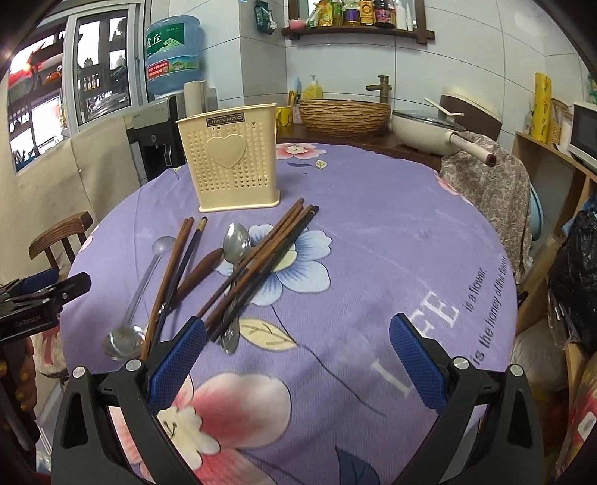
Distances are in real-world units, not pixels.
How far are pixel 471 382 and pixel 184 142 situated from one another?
0.368 m

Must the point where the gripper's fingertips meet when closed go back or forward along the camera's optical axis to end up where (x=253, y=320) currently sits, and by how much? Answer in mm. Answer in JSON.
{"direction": "forward", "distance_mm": 61}

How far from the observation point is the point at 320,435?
10.8 centimetres

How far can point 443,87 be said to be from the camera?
2.145 ft

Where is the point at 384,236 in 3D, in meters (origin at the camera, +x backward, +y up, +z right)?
(-0.269, 0.018, 0.107)

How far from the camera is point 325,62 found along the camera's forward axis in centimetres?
88.9

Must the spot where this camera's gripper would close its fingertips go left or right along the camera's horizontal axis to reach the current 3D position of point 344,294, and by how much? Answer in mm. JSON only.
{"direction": "right", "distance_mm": 42}

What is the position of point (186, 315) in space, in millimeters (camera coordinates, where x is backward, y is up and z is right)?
(-193, -61, -106)

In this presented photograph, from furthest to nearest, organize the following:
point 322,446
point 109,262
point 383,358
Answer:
1. point 109,262
2. point 383,358
3. point 322,446

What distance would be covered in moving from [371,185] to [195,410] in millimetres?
411

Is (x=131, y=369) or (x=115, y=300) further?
(x=115, y=300)

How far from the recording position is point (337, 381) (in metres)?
0.137

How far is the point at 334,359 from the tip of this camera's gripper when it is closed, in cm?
5.1

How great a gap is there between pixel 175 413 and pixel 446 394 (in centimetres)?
16.7

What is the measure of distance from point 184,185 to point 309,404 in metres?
0.478

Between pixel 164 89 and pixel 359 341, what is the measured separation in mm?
1114

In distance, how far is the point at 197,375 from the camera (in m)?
0.147

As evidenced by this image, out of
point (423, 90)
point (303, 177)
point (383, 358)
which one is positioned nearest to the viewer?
point (383, 358)

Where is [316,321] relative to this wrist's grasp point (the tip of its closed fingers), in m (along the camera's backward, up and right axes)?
(-0.057, -0.022, 0.014)

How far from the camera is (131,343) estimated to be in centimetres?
15.0

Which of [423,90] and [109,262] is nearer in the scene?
[109,262]

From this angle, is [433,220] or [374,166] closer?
[433,220]

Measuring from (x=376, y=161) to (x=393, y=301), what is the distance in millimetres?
427

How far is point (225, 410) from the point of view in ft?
0.398

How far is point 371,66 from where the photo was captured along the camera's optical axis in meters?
0.817

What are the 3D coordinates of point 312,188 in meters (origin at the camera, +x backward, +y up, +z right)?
(-0.394, 0.111, 0.025)

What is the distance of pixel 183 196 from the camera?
1.311ft
